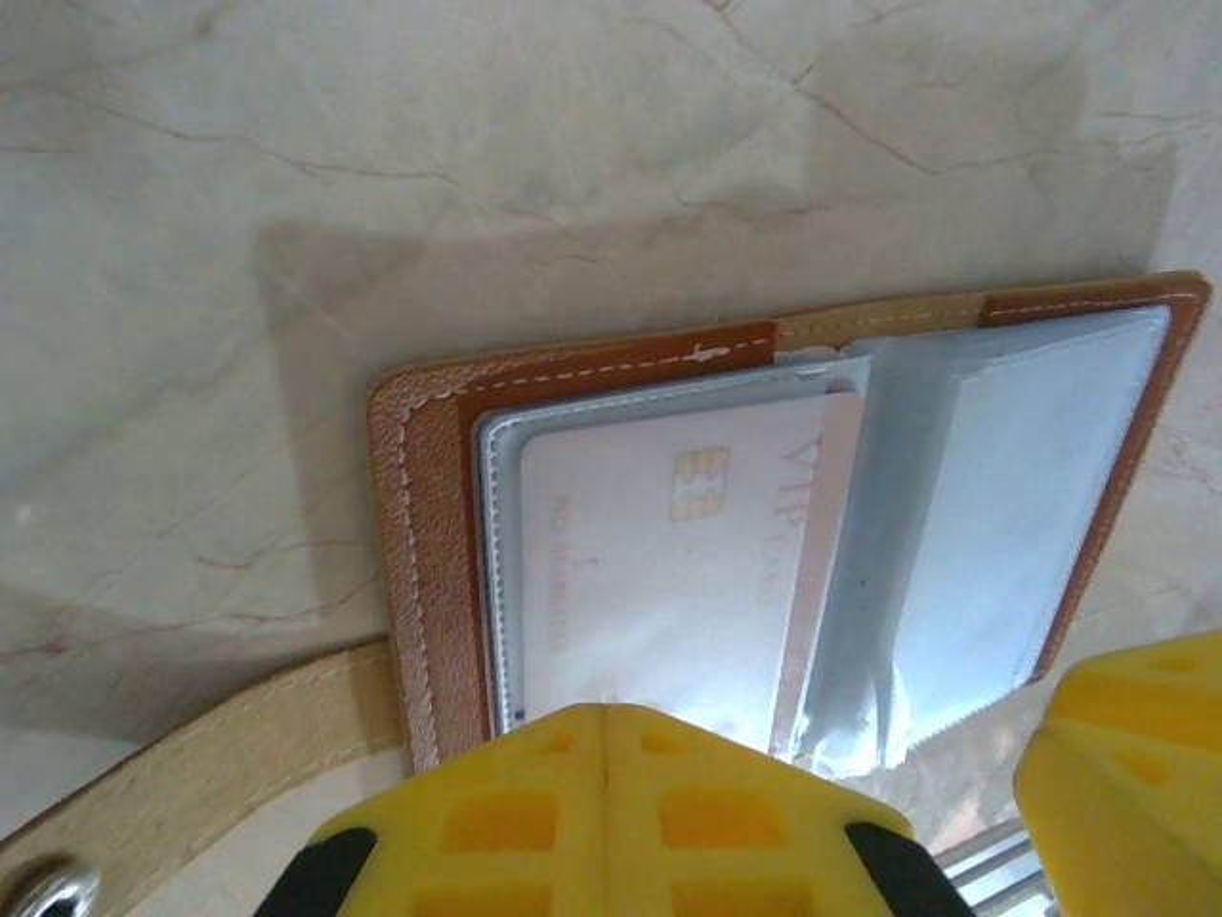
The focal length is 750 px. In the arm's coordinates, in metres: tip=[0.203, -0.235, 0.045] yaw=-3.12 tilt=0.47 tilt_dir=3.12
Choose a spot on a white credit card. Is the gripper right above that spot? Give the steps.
White credit card: pixel (650, 575)
Going straight down, the gripper lands at: (543, 650)
Error right in the picture ≈ 0.016 m
Error up in the picture ≈ 0.009 m
Picture right, in the arm's axes = (cos(yaw), sin(yaw)) = (cos(-3.12), sin(-3.12)) = (-1.000, -0.022)
Picture up, in the arm's axes = (-sin(yaw), cos(yaw)) = (0.022, -1.000)
Move = error right × picture right + error up × picture up = 0.016 × (-1.000, -0.022) + 0.009 × (0.022, -1.000) = (-0.016, -0.009) m
Goal = tip + move = (0.203, -0.235) + (-0.016, -0.009) = (0.187, -0.244) m
Length of the move = √((-0.016)² + (-0.009)²) = 0.018 m
Lined up (within 0.02 m)? 0.018 < 0.02, so yes
